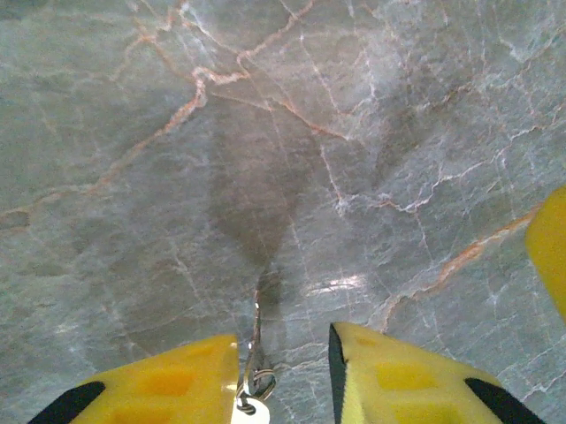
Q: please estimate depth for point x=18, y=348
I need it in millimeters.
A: It's 90 millimeters away.
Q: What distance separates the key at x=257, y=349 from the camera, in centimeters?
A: Estimated at 11.0 centimeters.
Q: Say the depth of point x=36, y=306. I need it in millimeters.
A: I'd say 89 millimeters.
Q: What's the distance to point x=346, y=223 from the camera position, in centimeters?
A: 10.9 centimeters, roughly.
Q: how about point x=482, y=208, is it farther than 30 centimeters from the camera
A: no
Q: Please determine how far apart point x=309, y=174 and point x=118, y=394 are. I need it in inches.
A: I get 2.8 inches.
